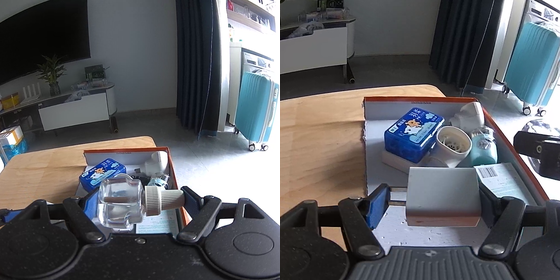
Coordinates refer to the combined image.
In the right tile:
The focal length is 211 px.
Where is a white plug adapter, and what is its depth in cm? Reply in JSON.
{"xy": [443, 195], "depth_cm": 12.6}
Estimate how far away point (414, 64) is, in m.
1.591
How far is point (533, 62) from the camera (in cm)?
114.2
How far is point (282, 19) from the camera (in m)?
0.942
